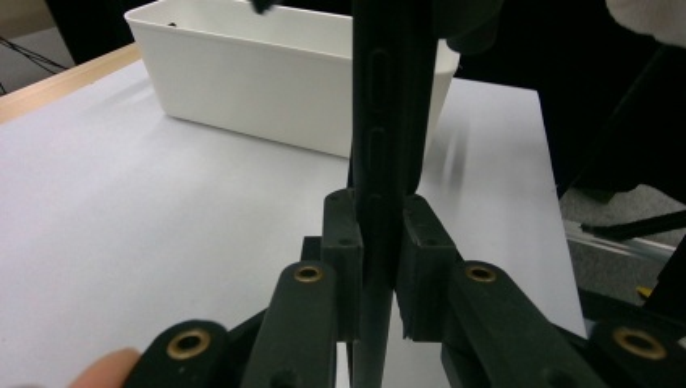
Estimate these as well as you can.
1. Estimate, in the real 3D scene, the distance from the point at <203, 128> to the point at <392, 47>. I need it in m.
0.323 m.
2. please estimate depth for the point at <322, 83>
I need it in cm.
27.3 cm.
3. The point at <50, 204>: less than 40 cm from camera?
Yes.
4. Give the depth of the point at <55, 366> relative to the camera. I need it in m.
0.176 m.
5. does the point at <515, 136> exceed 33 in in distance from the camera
No.
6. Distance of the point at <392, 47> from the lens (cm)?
6.3 cm.
